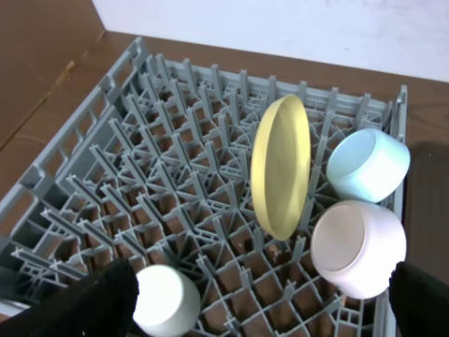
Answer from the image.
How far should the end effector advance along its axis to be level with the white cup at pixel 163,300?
139 mm
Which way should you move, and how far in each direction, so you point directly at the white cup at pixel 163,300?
left by 98 mm, then down by 175 mm
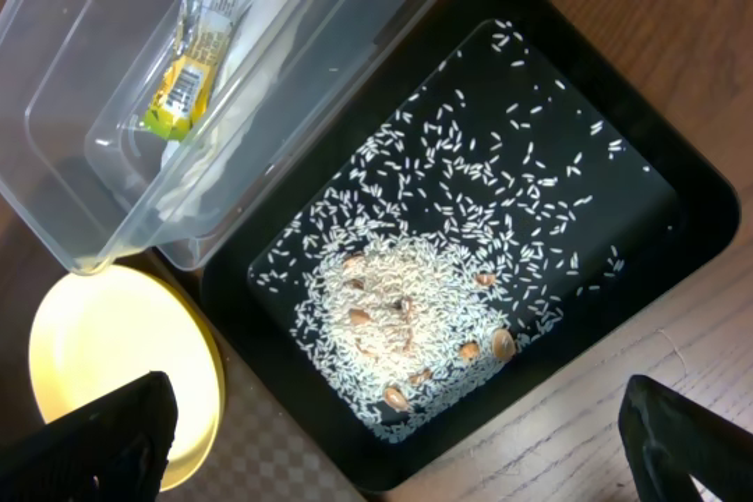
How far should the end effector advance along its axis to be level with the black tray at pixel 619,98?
185 mm
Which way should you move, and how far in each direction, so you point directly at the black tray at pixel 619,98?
right by 122 mm, then up by 44 mm
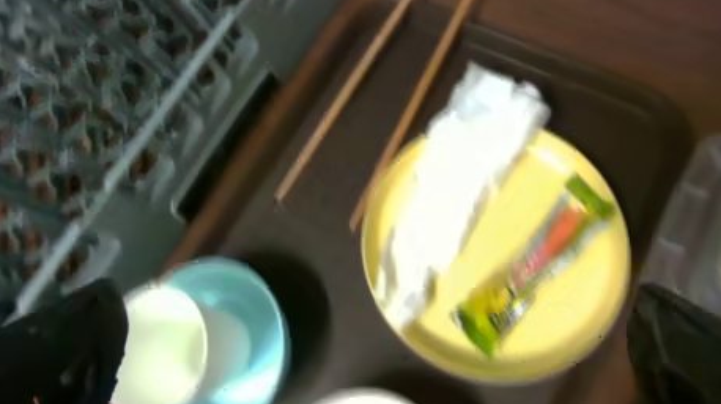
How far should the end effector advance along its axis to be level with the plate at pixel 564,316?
196 mm
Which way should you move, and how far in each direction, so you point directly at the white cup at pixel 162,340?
left by 130 mm, then down by 174 mm
